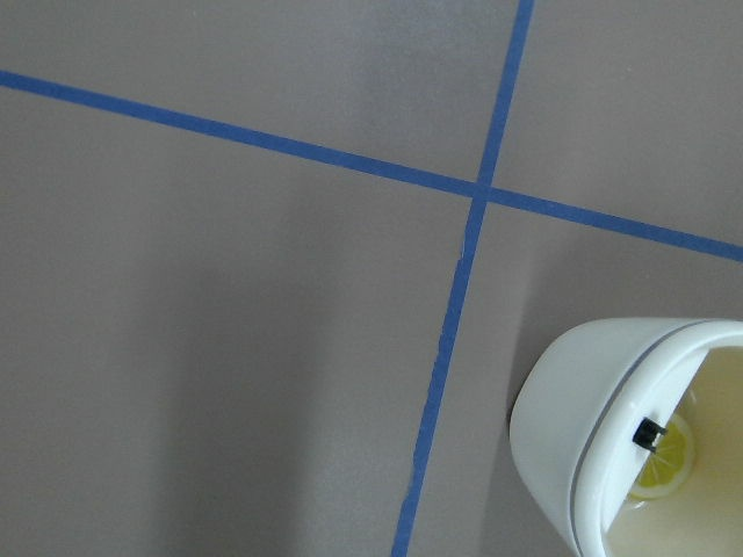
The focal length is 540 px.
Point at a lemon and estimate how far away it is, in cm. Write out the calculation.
Location: (666, 469)
Edge pixels: (650, 498), (690, 428)
Apparent span = sqrt((690 - 650)^2 + (498 - 428)^2) = 81 px
True span ≈ 5.2 cm
Depth = focal length * true span / apparent span = 540 * 5.2 / 81 = 34.7 cm
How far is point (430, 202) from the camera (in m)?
0.354
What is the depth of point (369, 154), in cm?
35.4
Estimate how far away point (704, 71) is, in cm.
36.1
